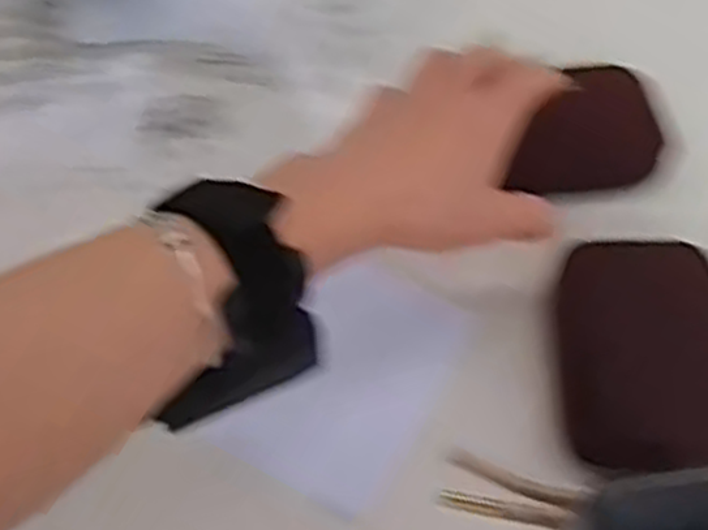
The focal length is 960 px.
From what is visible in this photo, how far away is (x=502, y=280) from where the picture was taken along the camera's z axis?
453mm

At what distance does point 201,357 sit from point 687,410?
23.1 centimetres

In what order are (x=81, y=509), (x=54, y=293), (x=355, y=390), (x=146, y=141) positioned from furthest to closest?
(x=146, y=141)
(x=355, y=390)
(x=81, y=509)
(x=54, y=293)

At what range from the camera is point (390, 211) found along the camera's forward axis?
14.45 inches

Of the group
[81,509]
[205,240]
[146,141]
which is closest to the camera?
[205,240]

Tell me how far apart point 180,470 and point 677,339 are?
0.232 metres

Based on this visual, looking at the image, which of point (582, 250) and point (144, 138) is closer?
point (582, 250)

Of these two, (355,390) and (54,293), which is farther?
(355,390)

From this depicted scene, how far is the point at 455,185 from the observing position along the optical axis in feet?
1.278

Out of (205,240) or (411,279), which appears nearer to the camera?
(205,240)

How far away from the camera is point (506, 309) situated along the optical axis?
450 mm

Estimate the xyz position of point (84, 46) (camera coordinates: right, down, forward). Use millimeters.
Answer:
(-159, -129, 571)

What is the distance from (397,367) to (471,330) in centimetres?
3.9

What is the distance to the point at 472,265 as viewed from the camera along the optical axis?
45.2cm

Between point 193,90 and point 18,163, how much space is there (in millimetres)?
102

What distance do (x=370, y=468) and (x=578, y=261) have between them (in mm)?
139

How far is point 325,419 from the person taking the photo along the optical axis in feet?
1.446

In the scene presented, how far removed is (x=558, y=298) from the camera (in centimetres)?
45.2

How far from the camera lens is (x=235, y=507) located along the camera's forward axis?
427 millimetres

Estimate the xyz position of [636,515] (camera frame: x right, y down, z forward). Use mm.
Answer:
(94, 83, 318)

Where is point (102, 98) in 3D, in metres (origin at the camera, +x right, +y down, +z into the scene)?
(-0.143, -0.095, 0.552)

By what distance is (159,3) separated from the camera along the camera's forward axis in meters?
0.595

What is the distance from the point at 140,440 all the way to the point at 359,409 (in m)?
0.098
